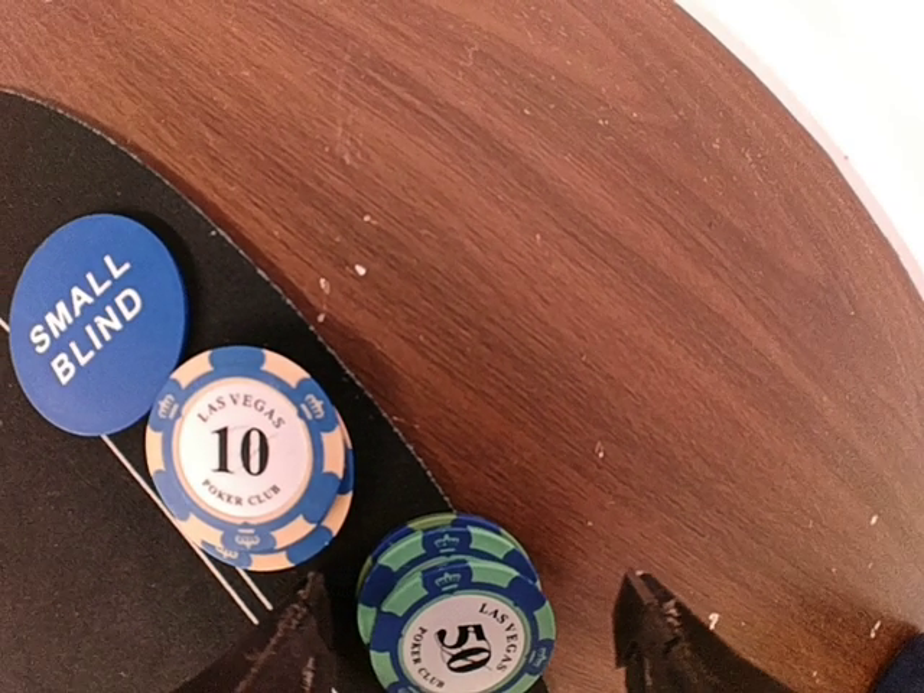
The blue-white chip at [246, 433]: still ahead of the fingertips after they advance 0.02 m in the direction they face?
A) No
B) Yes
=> A
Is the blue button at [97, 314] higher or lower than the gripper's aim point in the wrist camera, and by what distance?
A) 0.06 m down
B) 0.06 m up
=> B
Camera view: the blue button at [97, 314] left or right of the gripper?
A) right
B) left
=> B
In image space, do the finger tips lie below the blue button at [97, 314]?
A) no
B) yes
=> B
